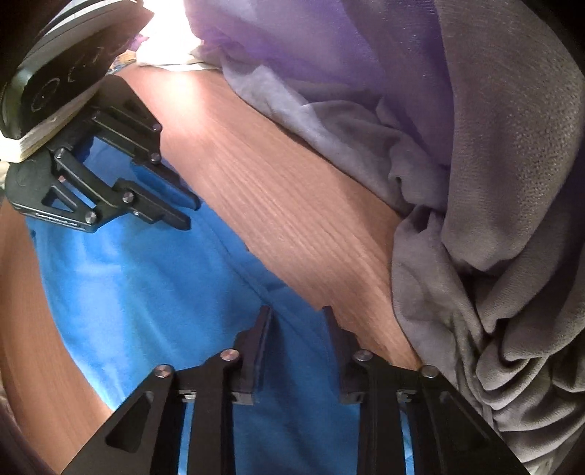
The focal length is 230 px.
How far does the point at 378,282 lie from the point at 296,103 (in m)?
0.173

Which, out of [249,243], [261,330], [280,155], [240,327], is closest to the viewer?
[261,330]

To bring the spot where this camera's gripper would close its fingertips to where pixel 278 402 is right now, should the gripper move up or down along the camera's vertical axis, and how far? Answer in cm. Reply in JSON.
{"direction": "down", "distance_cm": 4.9}

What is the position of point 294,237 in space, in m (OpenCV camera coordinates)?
(0.000, -0.008, 0.151)

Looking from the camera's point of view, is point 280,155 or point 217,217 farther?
point 280,155

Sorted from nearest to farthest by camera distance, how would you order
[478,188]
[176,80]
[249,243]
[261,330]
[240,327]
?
[478,188], [261,330], [240,327], [249,243], [176,80]

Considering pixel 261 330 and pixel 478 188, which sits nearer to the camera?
pixel 478 188

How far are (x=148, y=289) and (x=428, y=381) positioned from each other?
0.512ft

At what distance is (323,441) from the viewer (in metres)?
0.094

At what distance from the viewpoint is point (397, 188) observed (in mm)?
149

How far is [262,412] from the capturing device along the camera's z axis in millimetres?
101

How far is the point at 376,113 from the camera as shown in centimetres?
15.9

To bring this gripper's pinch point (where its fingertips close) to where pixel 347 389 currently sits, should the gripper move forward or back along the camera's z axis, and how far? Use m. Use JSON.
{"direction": "back", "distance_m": 0.063}

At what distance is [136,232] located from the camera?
13.3cm

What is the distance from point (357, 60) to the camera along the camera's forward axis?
141 mm

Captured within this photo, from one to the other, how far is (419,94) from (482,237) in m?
0.087

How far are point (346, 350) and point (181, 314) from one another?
9.6cm

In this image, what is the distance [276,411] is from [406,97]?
209mm

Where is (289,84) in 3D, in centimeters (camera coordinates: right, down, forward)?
(-0.6, -17.4, 19.2)

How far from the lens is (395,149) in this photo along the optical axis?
0.145 m

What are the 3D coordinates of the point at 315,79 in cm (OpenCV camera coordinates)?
(2.1, -17.5, 18.5)

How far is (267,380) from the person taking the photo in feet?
0.362

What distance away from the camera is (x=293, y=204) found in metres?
0.162

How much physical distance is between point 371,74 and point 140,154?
19.1 cm

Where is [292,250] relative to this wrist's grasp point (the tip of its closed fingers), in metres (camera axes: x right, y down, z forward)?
(-0.003, -0.035, 0.017)

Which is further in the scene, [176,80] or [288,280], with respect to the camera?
[176,80]

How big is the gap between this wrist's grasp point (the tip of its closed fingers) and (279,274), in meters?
0.025
